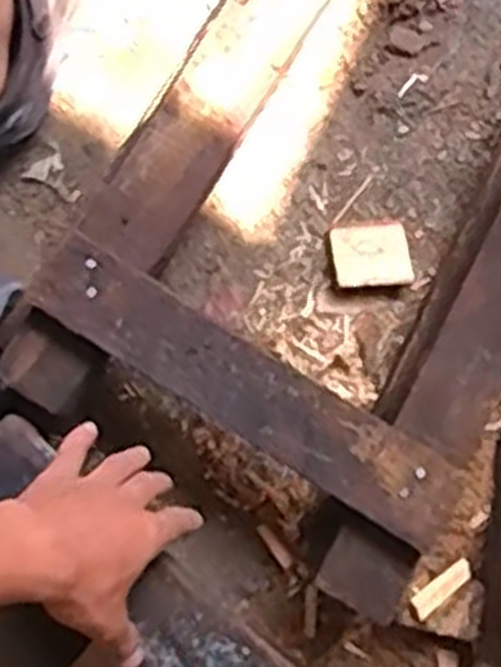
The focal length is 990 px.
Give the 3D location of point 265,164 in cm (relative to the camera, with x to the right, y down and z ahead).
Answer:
(1.2, -13.8, 79.1)

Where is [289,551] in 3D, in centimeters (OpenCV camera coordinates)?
(2.9, 16.0, 75.5)

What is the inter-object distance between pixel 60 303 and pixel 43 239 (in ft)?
0.491

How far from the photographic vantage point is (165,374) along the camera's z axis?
670mm

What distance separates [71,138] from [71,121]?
0.014 meters

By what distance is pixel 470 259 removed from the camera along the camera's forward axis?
2.328 feet

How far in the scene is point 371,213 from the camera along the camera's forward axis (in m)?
0.807

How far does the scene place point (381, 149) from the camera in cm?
81.6

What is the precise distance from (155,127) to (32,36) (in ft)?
0.385

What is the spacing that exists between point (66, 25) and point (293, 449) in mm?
390

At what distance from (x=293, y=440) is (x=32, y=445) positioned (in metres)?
0.177

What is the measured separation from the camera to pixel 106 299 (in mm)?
681

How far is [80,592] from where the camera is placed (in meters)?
0.537

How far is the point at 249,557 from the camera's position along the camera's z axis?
766mm

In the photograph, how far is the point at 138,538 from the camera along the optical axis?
0.579 meters

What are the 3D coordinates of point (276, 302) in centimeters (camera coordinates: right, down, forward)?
(2.1, -2.6, 79.0)

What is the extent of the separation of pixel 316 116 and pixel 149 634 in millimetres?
418

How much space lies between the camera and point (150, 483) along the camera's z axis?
0.652 m

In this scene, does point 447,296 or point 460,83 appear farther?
point 460,83
